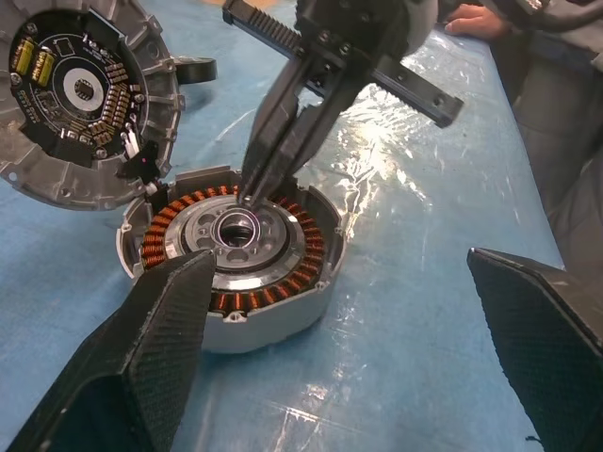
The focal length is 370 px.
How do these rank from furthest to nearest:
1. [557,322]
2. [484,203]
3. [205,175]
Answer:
[484,203], [205,175], [557,322]

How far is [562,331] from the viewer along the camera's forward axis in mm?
63

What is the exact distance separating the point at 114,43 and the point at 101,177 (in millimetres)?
50

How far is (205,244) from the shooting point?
0.141m

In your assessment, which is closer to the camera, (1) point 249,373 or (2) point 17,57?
(2) point 17,57

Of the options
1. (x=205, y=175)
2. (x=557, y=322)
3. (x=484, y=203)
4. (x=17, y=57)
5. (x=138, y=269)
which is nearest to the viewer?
(x=557, y=322)

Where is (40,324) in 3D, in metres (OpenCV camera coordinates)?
(-0.099, 0.037, 0.139)

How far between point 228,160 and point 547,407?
0.209 meters

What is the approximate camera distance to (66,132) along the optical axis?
0.124 meters

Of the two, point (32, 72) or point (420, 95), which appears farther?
point (420, 95)

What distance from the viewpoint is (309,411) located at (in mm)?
132

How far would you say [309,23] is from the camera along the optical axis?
13.9 centimetres

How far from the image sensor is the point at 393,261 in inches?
7.62

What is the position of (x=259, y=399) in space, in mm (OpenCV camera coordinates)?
(-15, 61, 131)

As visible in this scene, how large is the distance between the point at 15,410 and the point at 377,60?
17.2 cm

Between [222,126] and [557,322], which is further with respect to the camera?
[222,126]

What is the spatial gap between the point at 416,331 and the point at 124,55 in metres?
0.164

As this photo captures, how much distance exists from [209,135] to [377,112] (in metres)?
0.147

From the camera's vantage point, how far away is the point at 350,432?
0.422ft

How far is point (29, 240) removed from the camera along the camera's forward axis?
0.167 m

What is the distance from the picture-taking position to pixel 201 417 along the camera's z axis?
12.4cm

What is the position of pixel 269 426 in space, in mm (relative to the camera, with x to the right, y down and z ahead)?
(-11, 68, 125)

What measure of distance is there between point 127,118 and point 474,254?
0.133m
